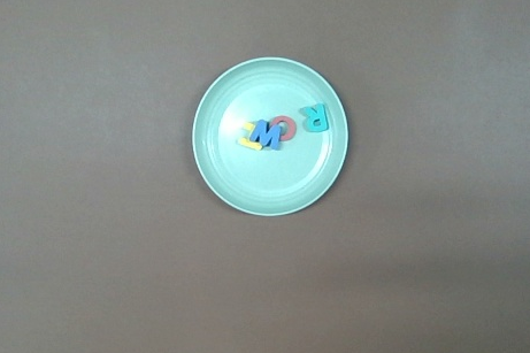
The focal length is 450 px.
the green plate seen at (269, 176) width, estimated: 20 cm
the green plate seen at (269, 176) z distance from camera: 60 cm
